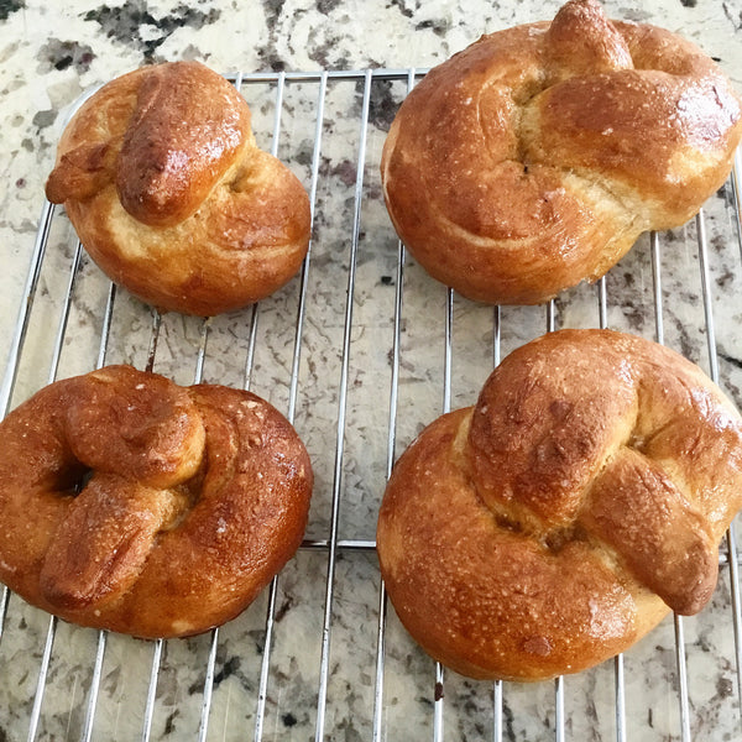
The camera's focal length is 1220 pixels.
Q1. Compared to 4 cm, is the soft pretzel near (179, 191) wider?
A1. yes

